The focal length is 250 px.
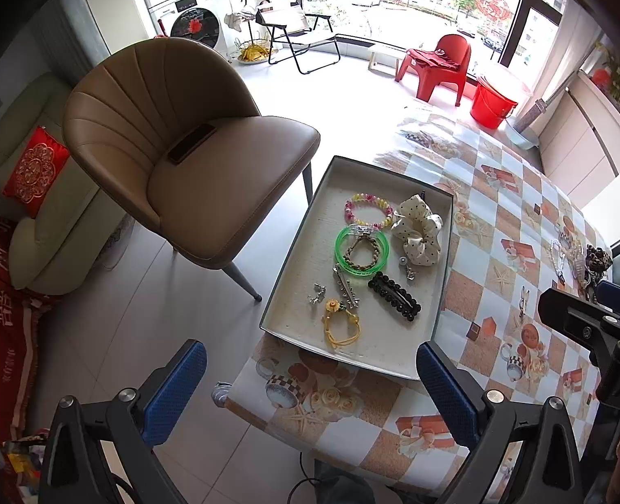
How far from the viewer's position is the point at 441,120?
1.570 feet

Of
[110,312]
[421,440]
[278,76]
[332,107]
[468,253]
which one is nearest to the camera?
[421,440]

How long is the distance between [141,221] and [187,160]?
224mm

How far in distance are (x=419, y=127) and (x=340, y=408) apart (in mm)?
552

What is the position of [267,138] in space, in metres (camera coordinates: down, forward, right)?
(-0.312, 0.634, -0.116)

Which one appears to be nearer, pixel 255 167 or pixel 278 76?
pixel 255 167

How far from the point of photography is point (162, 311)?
0.903 meters

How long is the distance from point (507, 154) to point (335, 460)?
71.1 centimetres

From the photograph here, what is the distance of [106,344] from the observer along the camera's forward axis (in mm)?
842

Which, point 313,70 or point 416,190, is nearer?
point 416,190

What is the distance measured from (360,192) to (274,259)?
0.634 metres

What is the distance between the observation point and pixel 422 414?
260mm

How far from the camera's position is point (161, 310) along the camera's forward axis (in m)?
0.906

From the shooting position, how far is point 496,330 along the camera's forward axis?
0.299 m

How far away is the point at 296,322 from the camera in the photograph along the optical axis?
32.0cm

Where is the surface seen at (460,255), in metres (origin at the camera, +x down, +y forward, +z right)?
(0.002, 0.352, 0.242)

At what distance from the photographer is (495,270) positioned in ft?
1.109

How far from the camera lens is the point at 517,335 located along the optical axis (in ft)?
0.954

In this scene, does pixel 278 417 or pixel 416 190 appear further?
pixel 416 190

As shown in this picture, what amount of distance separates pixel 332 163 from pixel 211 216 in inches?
11.98

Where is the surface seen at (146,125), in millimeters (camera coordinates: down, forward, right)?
(-396, 575, -493)

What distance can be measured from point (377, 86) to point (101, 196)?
71.00 inches

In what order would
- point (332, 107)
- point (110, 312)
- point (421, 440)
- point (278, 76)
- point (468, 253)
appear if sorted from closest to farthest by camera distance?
point (421, 440) → point (468, 253) → point (110, 312) → point (332, 107) → point (278, 76)
